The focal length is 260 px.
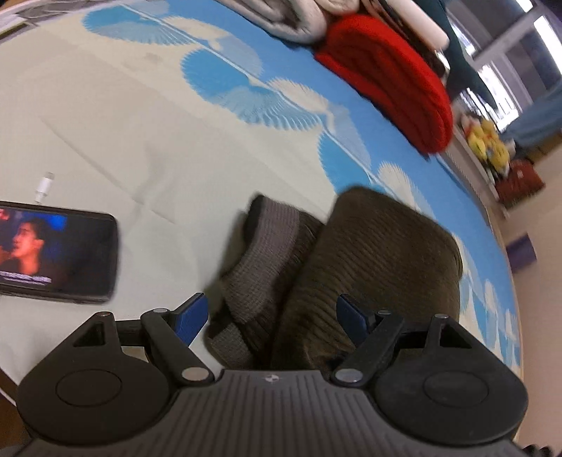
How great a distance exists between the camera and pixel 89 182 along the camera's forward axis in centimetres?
21.0

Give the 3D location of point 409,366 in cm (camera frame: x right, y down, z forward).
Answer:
(3.7, 3.6, 5.8)

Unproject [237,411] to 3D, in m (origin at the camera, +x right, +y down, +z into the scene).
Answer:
(-0.008, 0.039, 0.047)

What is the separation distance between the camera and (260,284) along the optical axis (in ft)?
0.66

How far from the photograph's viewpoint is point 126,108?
0.27m

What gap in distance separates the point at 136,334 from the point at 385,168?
613 mm

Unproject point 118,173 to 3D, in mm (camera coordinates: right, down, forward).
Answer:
(-162, -62, 231)

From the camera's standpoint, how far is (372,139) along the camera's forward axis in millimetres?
610

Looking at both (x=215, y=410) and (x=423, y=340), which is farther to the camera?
(x=423, y=340)

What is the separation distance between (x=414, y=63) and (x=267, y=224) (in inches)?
30.09

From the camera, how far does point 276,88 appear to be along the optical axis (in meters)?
0.47

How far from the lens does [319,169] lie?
1.346 feet

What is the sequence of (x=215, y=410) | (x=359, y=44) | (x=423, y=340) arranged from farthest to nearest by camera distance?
(x=359, y=44) → (x=423, y=340) → (x=215, y=410)

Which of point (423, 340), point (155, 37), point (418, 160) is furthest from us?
point (418, 160)

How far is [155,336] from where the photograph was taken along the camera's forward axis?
0.07 metres

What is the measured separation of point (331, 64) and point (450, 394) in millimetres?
893

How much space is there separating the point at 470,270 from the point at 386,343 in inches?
32.57

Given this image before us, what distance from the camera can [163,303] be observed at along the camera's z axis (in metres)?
0.21

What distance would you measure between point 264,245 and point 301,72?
0.57 metres

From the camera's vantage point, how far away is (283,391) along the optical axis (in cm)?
5.3

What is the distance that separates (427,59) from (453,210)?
0.56 metres

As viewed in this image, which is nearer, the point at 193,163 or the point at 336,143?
the point at 193,163

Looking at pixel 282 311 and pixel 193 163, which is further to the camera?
pixel 193 163
